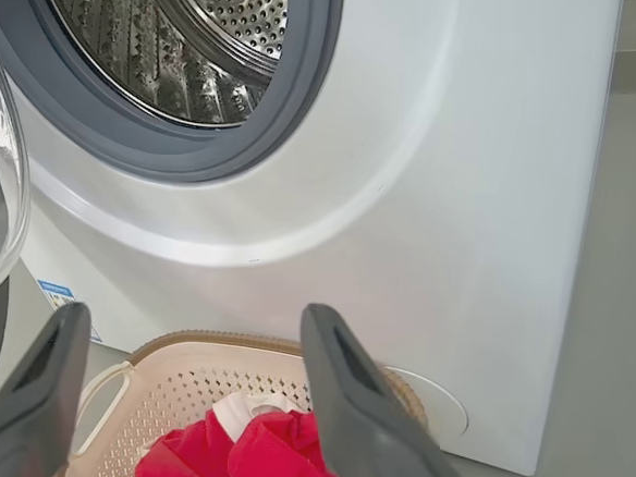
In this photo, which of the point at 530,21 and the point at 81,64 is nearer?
the point at 530,21

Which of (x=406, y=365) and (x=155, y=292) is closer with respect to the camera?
(x=406, y=365)

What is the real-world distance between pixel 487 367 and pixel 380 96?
22.6cm

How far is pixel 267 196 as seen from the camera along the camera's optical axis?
0.442m

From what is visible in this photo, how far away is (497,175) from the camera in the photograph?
34.3 cm

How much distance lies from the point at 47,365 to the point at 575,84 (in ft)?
0.959

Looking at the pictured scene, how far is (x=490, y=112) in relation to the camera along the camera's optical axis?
32.0 cm

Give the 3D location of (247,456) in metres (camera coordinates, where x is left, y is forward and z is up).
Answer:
(0.060, 0.459, -0.189)

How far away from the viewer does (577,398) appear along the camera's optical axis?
60.3cm

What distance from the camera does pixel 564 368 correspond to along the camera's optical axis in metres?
0.629

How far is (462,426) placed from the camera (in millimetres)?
499

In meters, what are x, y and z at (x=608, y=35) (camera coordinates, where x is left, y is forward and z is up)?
(-0.130, 0.279, 0.093)

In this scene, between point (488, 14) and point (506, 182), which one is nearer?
point (488, 14)

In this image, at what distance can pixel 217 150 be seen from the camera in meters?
0.428

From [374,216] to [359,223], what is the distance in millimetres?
13

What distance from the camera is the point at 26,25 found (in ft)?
1.478

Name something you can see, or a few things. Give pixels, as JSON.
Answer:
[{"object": "basket", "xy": [124, 451]}]

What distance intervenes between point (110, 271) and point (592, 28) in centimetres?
48.2
